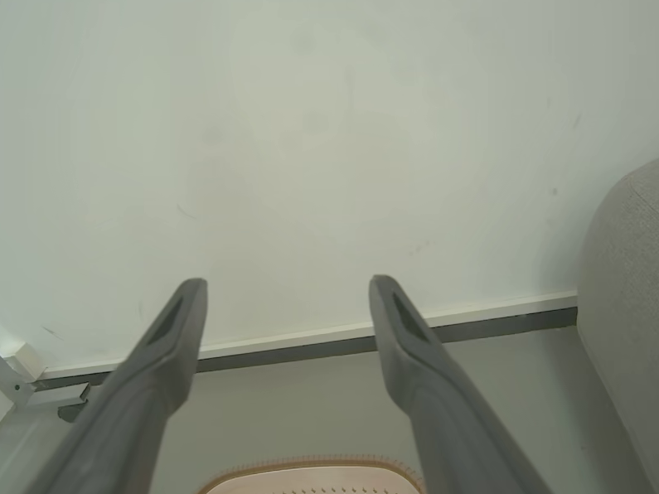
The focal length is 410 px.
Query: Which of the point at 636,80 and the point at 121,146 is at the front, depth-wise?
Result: It's the point at 636,80.
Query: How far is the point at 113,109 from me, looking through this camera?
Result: Roughly 58.1 cm from the viewpoint.
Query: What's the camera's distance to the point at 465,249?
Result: I'd estimate 62.6 cm.
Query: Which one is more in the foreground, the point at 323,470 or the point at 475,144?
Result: Looks like the point at 323,470.
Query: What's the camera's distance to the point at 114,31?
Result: 52.9 cm, roughly.
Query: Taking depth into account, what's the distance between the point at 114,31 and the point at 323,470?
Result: Looks like 61.0 cm.
